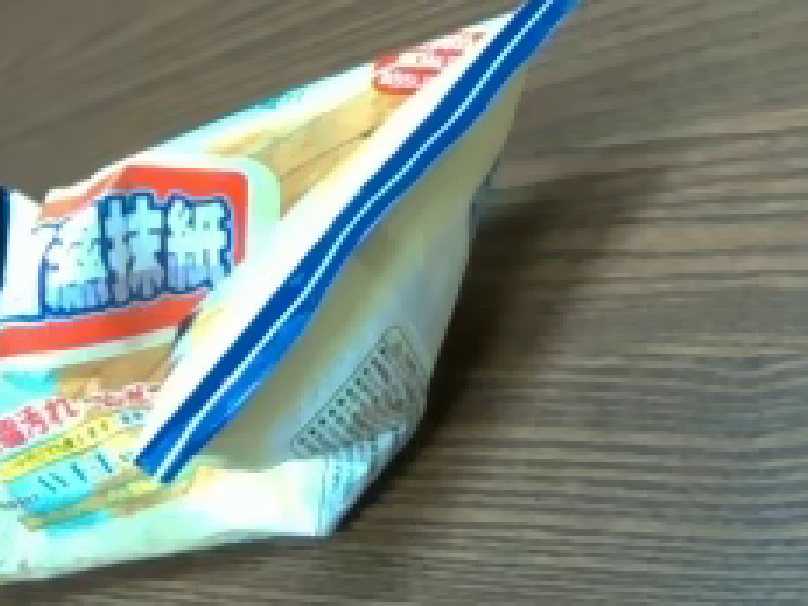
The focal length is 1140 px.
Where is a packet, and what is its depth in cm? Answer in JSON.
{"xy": [222, 285], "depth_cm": 24.5}
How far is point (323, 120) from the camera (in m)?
0.266
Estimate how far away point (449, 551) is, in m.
0.256
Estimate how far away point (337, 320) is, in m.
0.233
